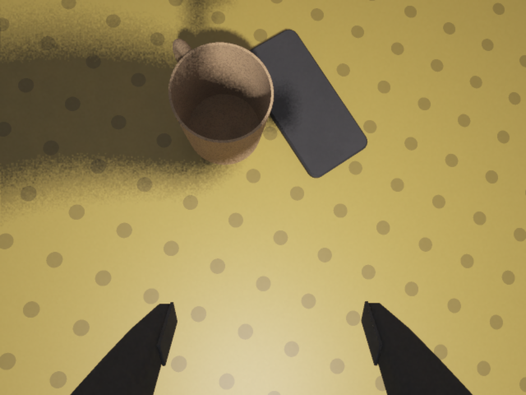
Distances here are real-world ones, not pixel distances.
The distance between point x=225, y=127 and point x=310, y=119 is 0.087 meters.
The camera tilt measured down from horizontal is 82°.
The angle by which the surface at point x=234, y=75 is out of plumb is 1°.
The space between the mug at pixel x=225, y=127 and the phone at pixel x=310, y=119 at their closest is 0.009 meters.
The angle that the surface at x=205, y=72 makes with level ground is 89°.
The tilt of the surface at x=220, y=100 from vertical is 90°.
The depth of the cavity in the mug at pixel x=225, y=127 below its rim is 0.087 meters.
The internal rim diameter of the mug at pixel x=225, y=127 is 0.076 meters.
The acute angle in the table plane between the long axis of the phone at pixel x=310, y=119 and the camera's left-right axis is 57°.
